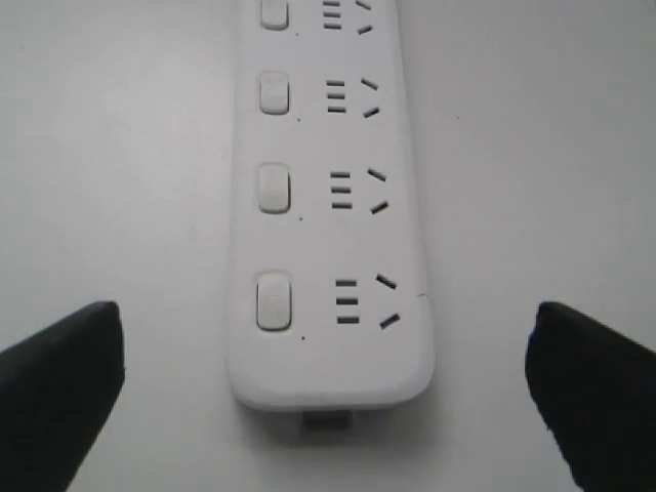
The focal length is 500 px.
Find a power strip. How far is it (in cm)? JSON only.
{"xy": [331, 327], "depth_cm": 16.8}
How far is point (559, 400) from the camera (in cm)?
11.0
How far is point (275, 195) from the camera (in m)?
0.18
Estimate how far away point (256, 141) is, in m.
0.19
